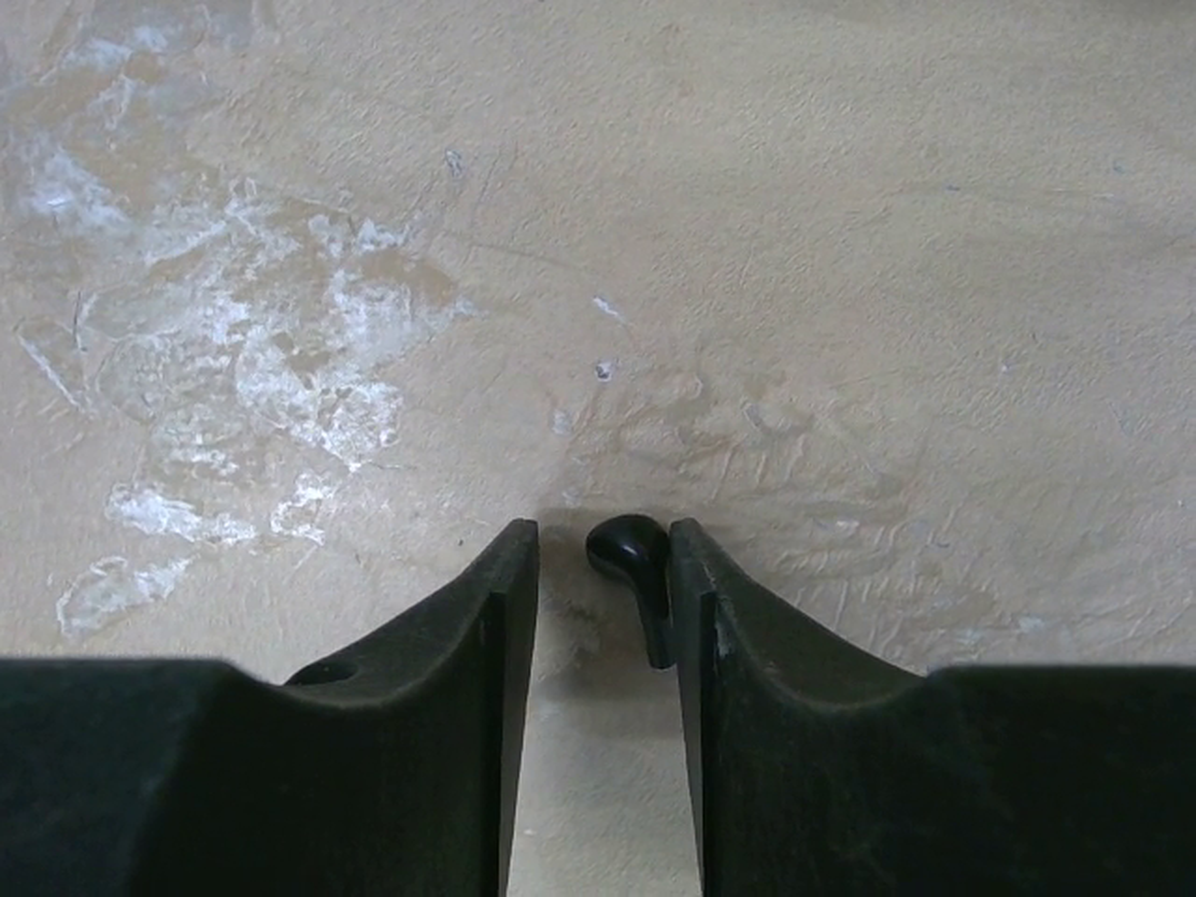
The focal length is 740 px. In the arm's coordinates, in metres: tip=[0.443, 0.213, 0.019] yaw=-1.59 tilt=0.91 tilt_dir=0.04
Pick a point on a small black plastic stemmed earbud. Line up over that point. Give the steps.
Small black plastic stemmed earbud: pixel (625, 546)
Going straight down, the gripper lands at: (605, 535)
Error right in the picture: about 0.004 m
Error up in the picture: about -0.002 m
Picture right, in the arm's axes = (cos(yaw), sin(yaw)) = (cos(-1.59), sin(-1.59)) = (-0.019, -1.000)
Picture up, in the arm's axes = (-sin(yaw), cos(yaw)) = (1.000, -0.019)
Move = error right * picture right + error up * picture up = 0.004 * (-0.019, -1.000) + (-0.002) * (1.000, -0.019) = (-0.002, -0.004) m
Target = tip + move = (0.443, 0.213) + (-0.002, -0.004) = (0.441, 0.209) m
Distance to move = sqrt((-0.002)^2 + (-0.004)^2) = 0.004 m
Lined up already (within 0.02 m)? 0.004 < 0.02, so yes
